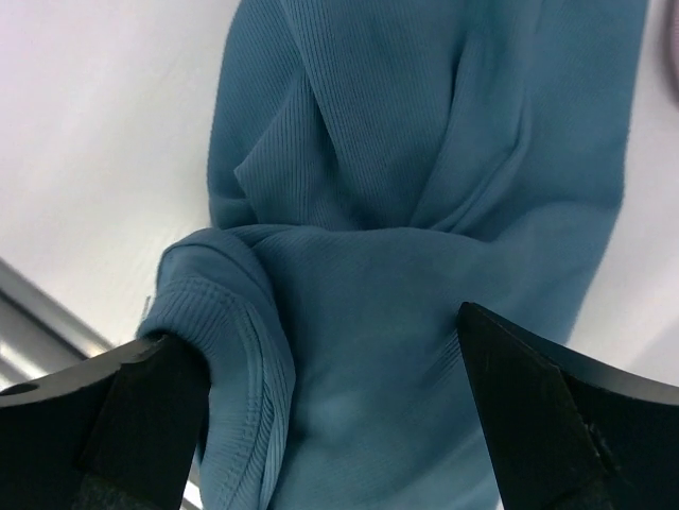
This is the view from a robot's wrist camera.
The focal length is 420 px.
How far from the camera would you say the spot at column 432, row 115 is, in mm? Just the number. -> 154
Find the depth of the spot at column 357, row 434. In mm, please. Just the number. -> 145
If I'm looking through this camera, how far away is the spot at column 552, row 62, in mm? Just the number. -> 161
